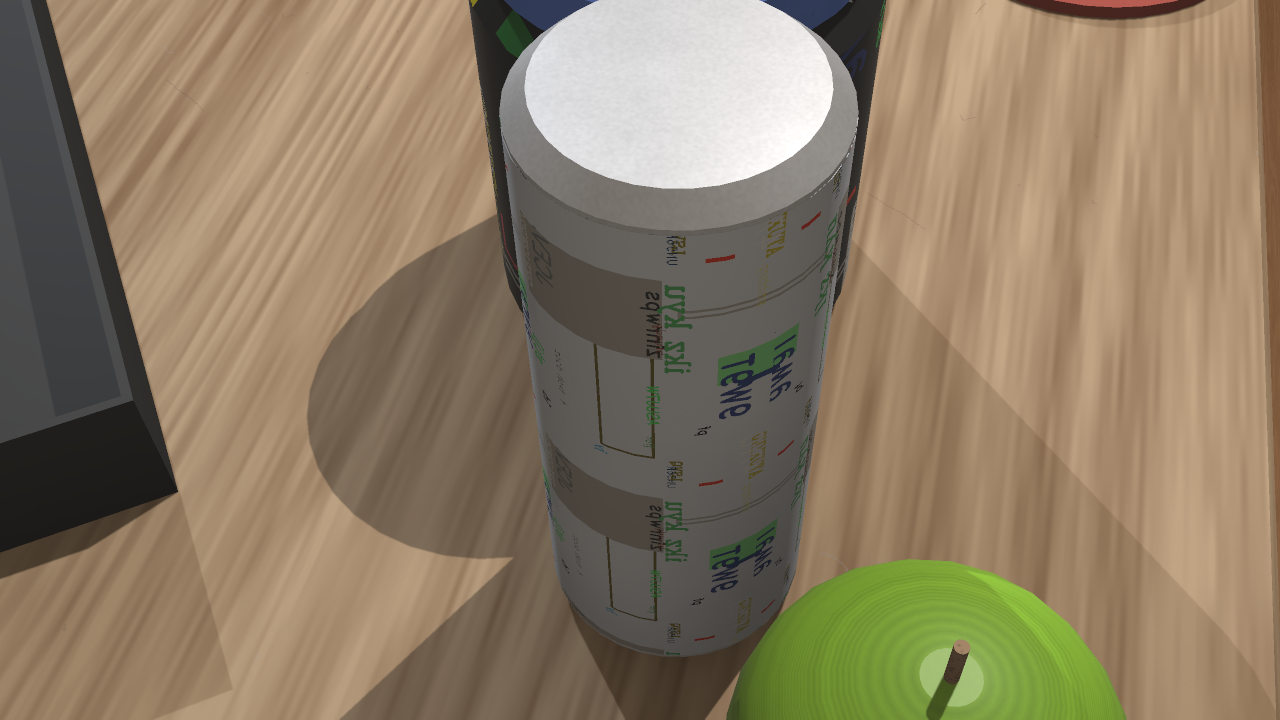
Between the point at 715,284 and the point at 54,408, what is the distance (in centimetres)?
20.1

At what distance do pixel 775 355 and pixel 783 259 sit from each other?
22 millimetres

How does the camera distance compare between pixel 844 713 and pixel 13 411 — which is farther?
pixel 13 411

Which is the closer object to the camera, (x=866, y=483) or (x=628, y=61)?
(x=628, y=61)

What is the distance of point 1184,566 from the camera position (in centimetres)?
30.7

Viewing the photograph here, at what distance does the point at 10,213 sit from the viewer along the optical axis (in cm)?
37.6

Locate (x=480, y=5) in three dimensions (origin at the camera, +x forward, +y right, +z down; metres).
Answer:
(0.284, -0.032, -0.071)

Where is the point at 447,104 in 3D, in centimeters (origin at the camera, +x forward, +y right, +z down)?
(40.5, -5.5, -7.3)

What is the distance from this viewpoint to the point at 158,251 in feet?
1.217

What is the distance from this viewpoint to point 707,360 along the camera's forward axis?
0.216 m

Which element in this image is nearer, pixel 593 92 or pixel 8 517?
pixel 593 92

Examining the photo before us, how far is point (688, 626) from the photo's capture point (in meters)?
0.281

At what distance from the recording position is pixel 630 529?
0.255 m

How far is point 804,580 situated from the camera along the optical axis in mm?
307

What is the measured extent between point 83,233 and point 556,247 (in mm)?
169

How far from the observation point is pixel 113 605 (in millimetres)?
306

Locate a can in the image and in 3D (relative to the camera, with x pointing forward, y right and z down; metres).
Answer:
(677, 302), at (0.205, 0.005, -0.008)

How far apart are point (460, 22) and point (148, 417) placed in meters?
0.171
